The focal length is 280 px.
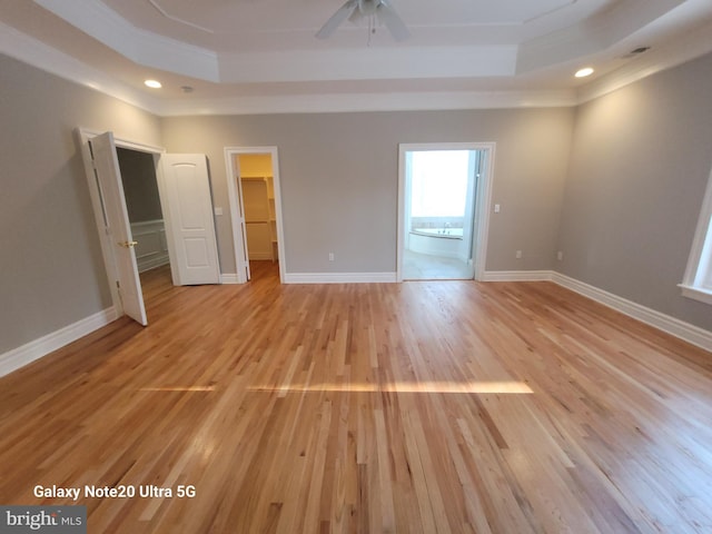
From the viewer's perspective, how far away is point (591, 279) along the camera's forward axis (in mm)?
3816

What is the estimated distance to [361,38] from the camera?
3.14m

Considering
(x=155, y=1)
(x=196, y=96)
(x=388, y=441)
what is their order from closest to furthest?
(x=388, y=441), (x=155, y=1), (x=196, y=96)

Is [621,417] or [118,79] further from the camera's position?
[118,79]

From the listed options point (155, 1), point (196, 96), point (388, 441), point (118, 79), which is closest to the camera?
point (388, 441)

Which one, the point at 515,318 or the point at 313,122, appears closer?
the point at 515,318

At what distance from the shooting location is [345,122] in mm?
4203

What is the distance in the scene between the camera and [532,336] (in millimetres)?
2789

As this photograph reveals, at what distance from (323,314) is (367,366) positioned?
4.08ft

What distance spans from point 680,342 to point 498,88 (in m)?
3.62

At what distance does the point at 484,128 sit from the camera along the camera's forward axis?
417 cm

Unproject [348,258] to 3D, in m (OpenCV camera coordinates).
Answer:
(-0.12, -0.14, 4.68)

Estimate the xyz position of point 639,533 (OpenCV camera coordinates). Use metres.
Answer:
(1.17, 1.10, 1.14)

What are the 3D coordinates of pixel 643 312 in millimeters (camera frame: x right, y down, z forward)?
(3210, 503, 3094)

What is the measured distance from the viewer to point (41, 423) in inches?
69.1

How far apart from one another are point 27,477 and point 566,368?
349cm

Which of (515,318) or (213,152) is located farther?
(213,152)

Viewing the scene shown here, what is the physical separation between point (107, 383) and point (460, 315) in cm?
341

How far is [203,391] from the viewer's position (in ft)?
6.74

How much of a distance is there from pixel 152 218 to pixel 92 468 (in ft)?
19.0

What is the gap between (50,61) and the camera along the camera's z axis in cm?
258

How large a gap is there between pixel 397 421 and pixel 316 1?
355 cm

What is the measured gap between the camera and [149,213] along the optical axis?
5.86 metres
